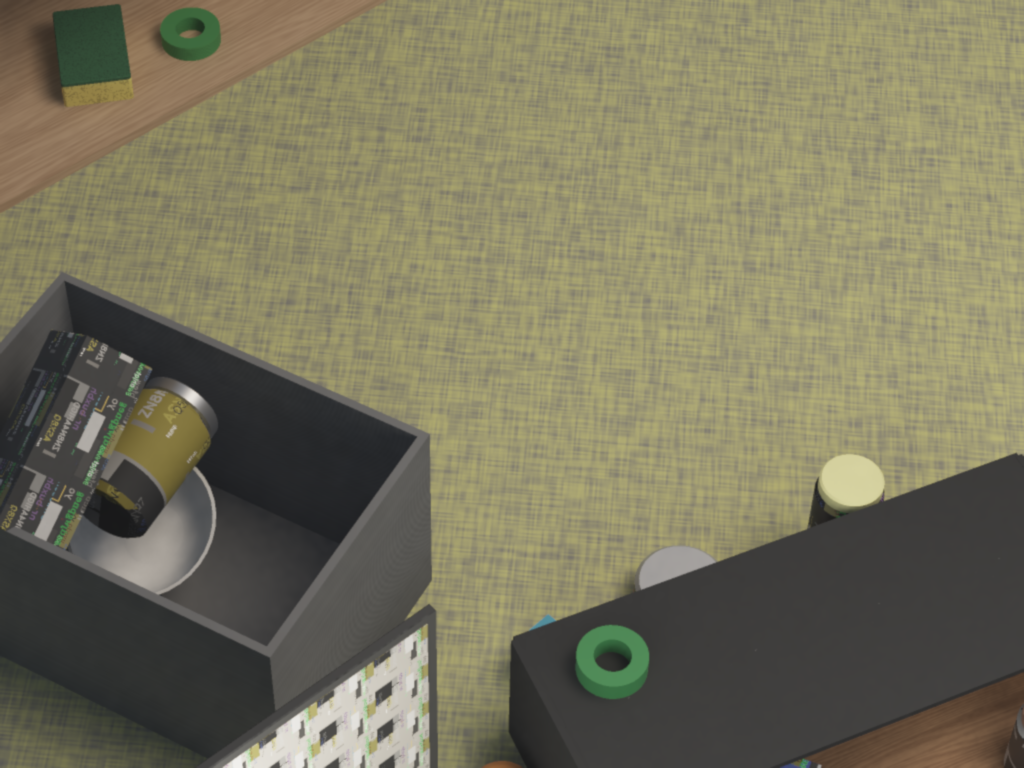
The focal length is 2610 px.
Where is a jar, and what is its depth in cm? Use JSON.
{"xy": [151, 457], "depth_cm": 225.8}
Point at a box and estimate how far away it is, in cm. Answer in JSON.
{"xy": [64, 433], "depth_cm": 218.4}
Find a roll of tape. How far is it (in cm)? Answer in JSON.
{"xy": [607, 679], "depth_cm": 215.0}
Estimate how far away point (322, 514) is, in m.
2.407
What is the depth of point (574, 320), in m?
2.609
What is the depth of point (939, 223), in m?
2.700
